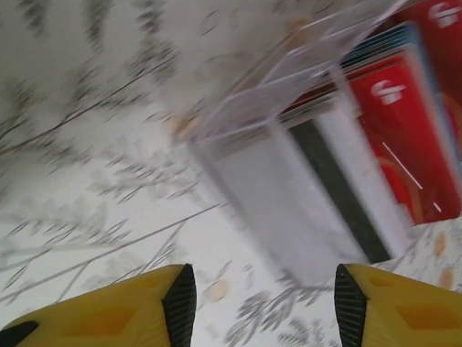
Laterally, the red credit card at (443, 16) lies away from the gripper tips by 74 millimetres to the right.
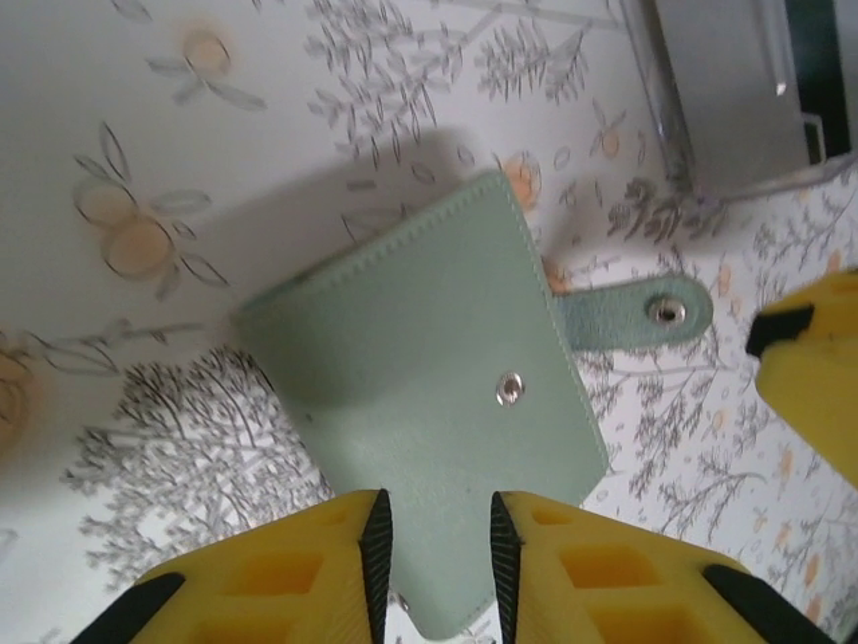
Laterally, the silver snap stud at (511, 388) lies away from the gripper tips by 19 millimetres to the right.
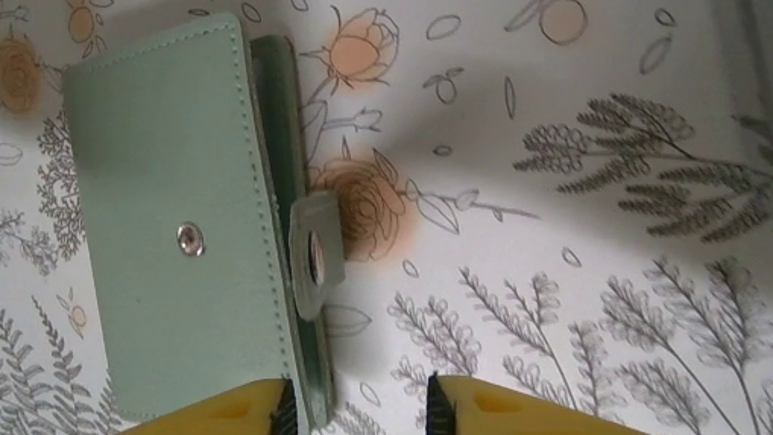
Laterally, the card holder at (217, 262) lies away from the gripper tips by 35 millimetres to the left.
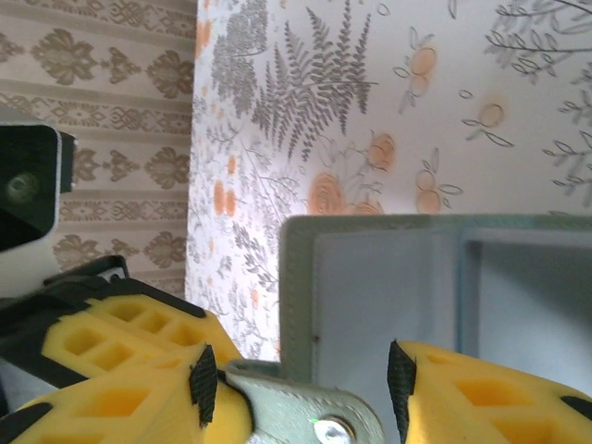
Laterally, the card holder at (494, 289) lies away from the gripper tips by 67 millimetres to the right.
